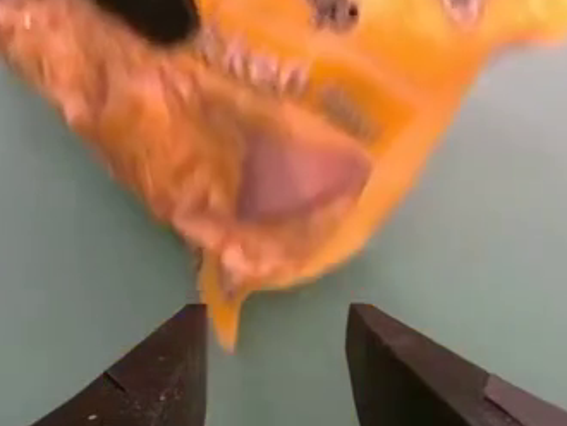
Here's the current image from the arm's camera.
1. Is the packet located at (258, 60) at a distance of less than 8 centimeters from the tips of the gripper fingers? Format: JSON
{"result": true}
